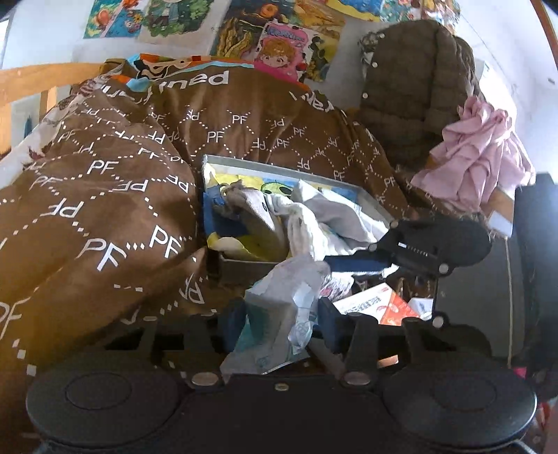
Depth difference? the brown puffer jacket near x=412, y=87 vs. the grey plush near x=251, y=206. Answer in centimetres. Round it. 51 centimetres.
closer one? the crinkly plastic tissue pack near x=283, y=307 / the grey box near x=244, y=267 The crinkly plastic tissue pack.
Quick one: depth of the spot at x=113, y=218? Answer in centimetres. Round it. 17 centimetres.
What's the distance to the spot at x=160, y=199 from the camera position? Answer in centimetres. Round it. 23 centimetres.
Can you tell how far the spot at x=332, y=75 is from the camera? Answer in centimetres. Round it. 104 centimetres.
